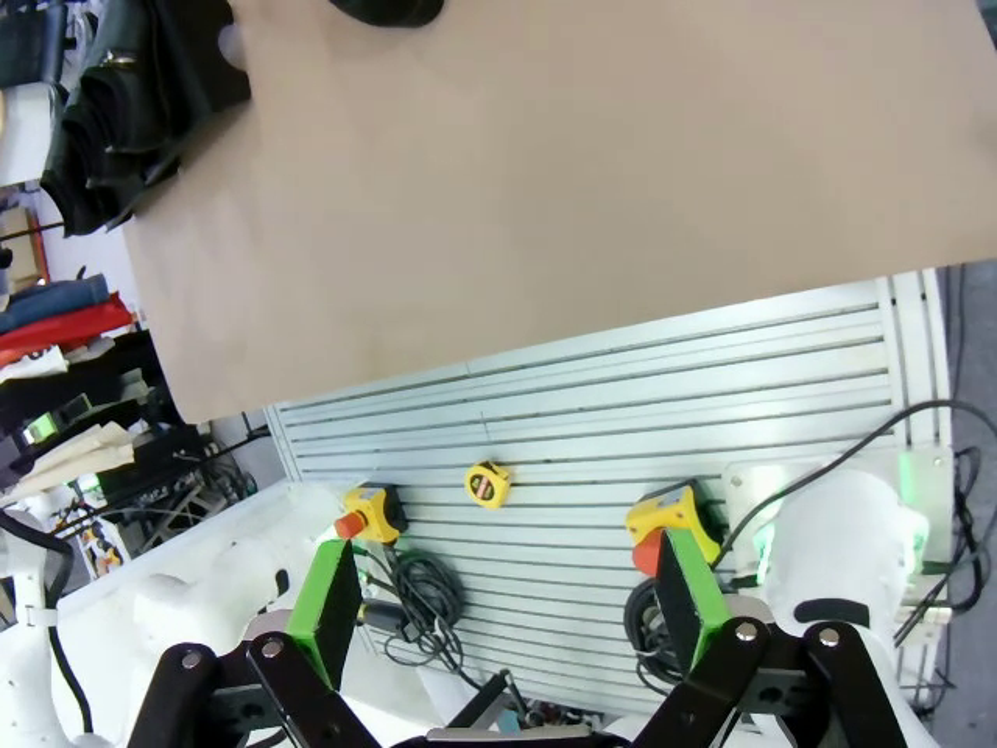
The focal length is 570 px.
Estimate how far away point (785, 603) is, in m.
0.370
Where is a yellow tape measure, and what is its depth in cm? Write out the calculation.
Position in the image: (486, 482)
Edge pixels: (466, 474), (507, 494)
Size in pixels = √((507 - 466)² + (494 - 474)²) = 46 px
Actual size ≈ 6.1 cm
Distance from the camera = focal length · actual size / size in pixels = 570 · 6.1 / 46 = 75.6 cm
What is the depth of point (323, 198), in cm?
55.4
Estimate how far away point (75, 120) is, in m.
0.514
